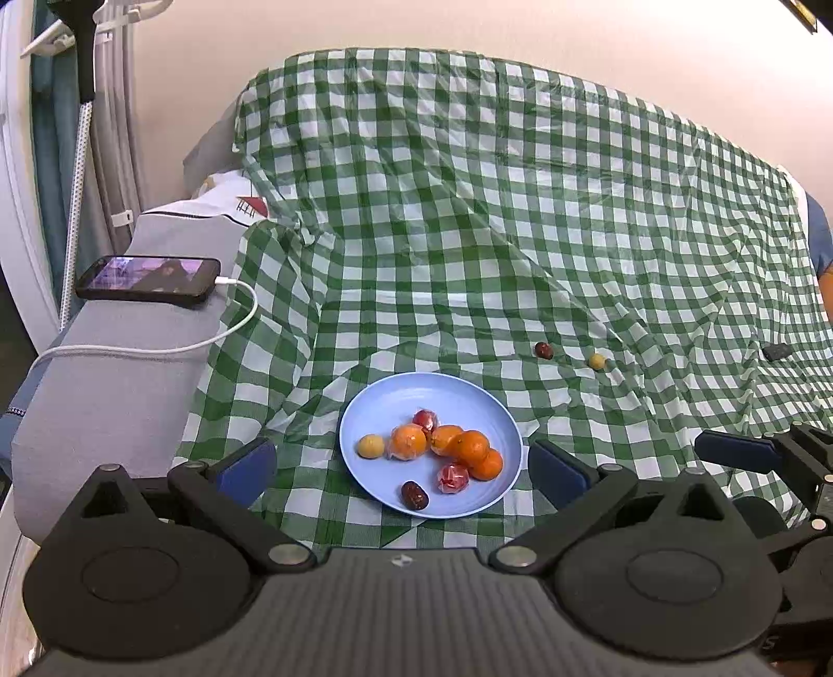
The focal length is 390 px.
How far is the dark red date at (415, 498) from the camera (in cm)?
36.6
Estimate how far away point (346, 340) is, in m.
0.549
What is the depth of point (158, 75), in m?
0.634
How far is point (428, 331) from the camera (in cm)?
58.0
